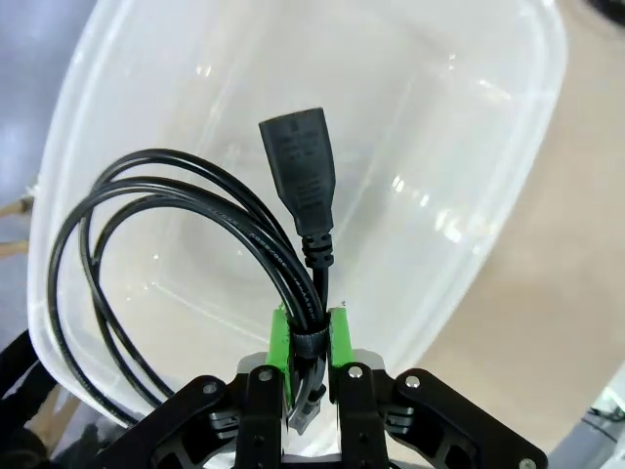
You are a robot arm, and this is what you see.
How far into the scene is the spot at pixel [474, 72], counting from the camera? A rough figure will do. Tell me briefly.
About 0.22m from the camera.
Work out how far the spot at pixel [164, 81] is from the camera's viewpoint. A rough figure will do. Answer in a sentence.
It's 0.22m away.
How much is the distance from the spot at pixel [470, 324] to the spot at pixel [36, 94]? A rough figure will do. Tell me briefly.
1.68m
